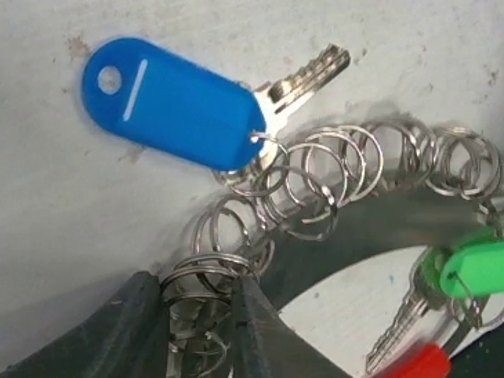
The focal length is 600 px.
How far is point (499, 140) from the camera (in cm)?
22.0
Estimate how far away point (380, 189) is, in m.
0.19
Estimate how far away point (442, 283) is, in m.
0.21
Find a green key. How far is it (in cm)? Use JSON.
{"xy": [500, 265], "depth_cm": 21.2}
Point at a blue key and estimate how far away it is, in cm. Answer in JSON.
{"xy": [159, 100], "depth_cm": 13.6}
